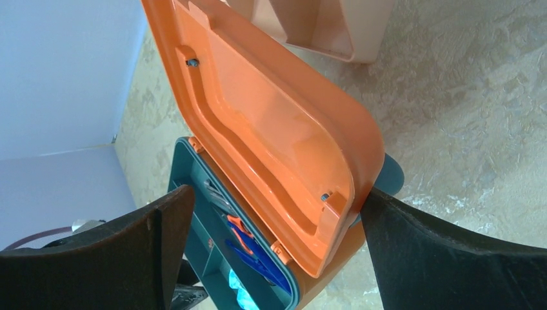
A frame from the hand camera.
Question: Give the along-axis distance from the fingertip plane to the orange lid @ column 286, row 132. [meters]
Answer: 0.041

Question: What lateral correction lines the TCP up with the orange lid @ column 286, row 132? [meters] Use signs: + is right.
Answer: 0.006

